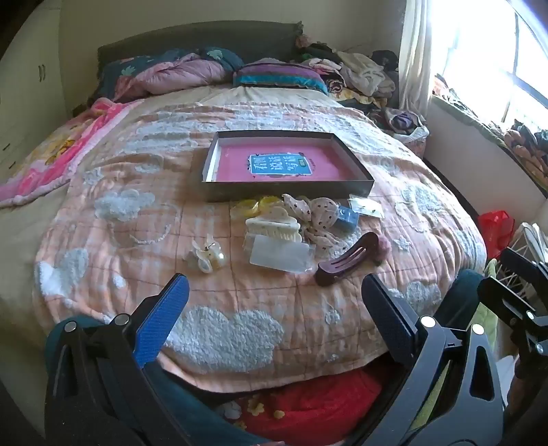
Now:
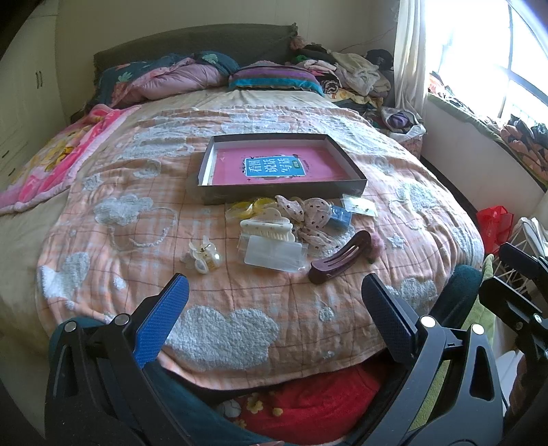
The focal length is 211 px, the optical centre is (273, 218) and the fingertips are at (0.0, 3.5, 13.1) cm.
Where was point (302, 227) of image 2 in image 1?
[309, 227]
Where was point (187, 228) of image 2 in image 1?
[190, 226]
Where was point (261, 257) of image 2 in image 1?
[267, 257]
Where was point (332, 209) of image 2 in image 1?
[339, 210]
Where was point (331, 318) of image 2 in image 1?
[337, 321]
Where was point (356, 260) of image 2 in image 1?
[363, 263]
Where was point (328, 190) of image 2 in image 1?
[334, 190]
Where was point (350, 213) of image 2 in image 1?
[357, 214]
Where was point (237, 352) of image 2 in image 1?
[240, 355]
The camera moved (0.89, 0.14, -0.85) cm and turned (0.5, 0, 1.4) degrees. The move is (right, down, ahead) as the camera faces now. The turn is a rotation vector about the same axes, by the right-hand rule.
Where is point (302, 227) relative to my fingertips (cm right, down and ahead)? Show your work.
In image 1: (309, 227)
Lens distortion: small
With the camera's turn undone = (309, 227) rotated by (-0.5, 0, -1.4) degrees = (309, 228)
Shift in x = 309 − 302 = 7 px, too small to triangulate
Estimated depth ≈ 31.1 cm
Right of the camera = (x − centre x) × depth ÷ focal length = (302 − 273) × 31.1 ÷ 211 = 4.3 cm
Down from the camera = (y − centre y) × depth ÷ focal length = (227 − 218) × 31.1 ÷ 211 = 1.3 cm
From the fingertips = (right, down, depth) − fingertips = (4.3, 1.3, 31.1) − (0.0, 3.5, 13.1) = (4.3, -2.2, 18.0) cm
Between the fingers? no
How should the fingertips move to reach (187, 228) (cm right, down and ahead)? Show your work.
In image 1: (190, 226)
Lens distortion: small
With the camera's turn undone = (190, 226) rotated by (-0.5, 0, -1.4) degrees = (190, 230)
Shift in x = 190 − 187 = 3 px, too small to triangulate
Estimated depth ≈ 30.7 cm
Right of the camera ≈ -13.2 cm
Down from the camera ≈ 1.6 cm
From the fingertips = (right, down, depth) − fingertips = (-13.2, 1.6, 30.7) − (0.0, 3.5, 13.1) = (-13.2, -1.9, 17.6) cm
Between the fingers? no
